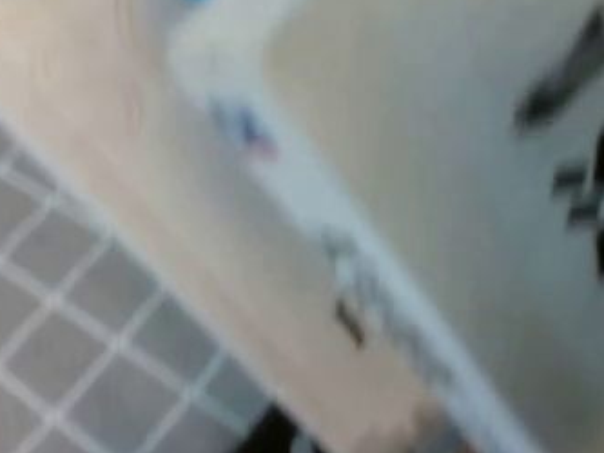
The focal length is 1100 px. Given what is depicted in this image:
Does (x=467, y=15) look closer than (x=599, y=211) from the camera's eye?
Yes

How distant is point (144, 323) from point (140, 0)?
0.267 metres

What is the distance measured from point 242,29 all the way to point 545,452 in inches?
3.26

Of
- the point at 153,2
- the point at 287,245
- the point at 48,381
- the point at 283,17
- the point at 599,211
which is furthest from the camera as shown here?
the point at 48,381

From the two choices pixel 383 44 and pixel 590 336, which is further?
pixel 590 336

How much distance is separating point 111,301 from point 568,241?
13.41 inches

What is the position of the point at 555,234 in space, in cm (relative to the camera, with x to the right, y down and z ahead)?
(3.3, 0.1, 14.3)

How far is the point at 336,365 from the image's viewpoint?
10.45 inches

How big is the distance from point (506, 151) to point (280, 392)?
0.141 meters

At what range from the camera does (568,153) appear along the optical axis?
138 mm

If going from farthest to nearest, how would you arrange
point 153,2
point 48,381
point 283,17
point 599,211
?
point 48,381, point 153,2, point 599,211, point 283,17

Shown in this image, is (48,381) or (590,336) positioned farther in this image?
(48,381)

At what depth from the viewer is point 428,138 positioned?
0.413 ft

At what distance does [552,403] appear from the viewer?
157mm

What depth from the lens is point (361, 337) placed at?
10.45 inches

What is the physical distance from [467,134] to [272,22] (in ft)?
0.096

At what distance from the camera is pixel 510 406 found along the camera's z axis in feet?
0.501

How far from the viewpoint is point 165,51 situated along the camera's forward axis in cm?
20.4

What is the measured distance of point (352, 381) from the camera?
0.272 m

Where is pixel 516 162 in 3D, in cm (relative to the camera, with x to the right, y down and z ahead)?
(2.6, -0.8, 13.4)

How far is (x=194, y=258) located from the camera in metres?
0.228

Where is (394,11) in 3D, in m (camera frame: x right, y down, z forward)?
(0.010, -0.023, 0.117)
